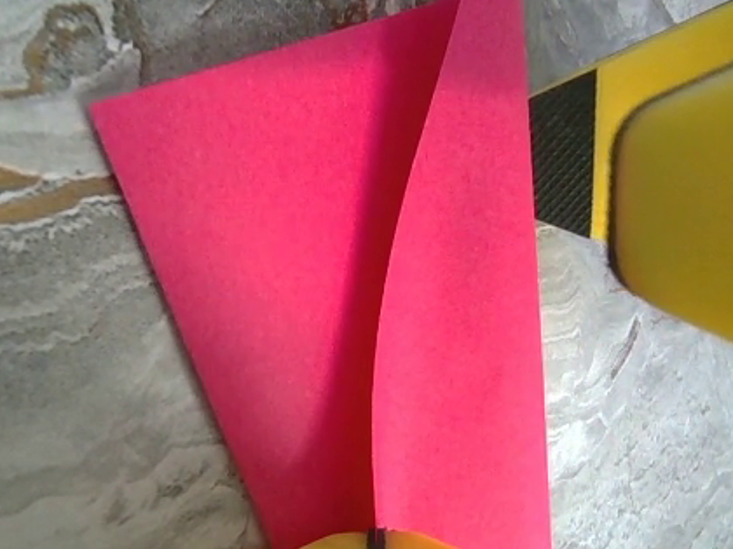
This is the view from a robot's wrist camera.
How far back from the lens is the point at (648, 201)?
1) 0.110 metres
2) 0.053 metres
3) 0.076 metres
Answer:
2
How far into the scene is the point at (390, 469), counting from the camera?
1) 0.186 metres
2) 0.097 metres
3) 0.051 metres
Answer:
2
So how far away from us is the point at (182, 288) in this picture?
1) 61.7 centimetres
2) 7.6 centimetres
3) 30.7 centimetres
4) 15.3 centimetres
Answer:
2
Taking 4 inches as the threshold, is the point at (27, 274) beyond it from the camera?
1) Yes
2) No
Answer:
2
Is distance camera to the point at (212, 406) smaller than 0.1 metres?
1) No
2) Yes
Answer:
2
